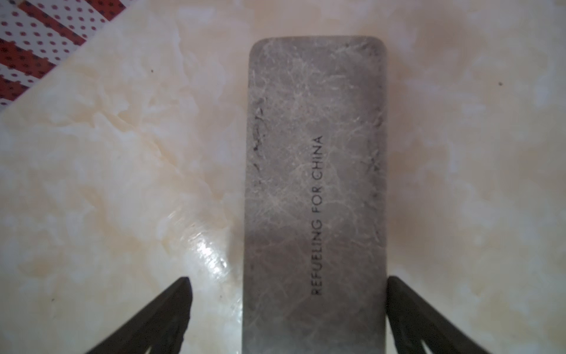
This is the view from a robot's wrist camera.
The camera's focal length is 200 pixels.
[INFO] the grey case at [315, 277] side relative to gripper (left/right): Right.
